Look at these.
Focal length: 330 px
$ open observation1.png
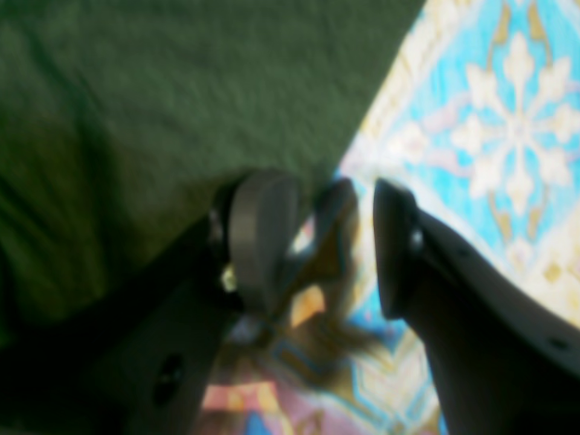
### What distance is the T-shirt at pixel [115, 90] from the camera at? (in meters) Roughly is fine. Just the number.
0.11

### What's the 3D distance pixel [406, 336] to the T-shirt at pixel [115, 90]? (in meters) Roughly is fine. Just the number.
0.14

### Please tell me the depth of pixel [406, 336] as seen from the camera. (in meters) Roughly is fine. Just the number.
0.14

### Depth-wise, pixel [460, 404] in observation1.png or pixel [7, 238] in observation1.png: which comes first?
pixel [460, 404] in observation1.png

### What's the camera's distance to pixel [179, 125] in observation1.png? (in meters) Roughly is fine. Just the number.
0.11

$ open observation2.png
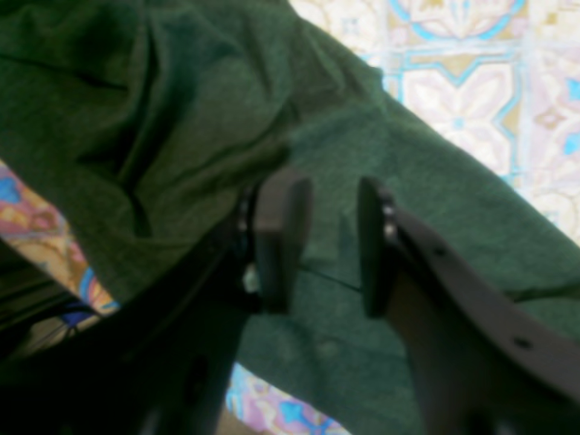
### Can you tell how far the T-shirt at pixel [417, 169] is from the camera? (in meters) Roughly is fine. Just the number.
0.18

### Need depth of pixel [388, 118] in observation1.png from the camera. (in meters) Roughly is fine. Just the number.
0.12

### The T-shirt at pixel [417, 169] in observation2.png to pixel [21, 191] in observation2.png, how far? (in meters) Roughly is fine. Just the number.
0.22

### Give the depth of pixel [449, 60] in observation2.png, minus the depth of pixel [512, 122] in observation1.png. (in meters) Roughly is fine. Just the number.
0.06

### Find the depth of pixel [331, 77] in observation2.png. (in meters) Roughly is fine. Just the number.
0.18

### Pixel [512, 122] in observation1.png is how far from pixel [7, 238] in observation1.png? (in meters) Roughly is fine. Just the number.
0.19

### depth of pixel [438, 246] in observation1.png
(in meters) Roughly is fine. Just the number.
0.07

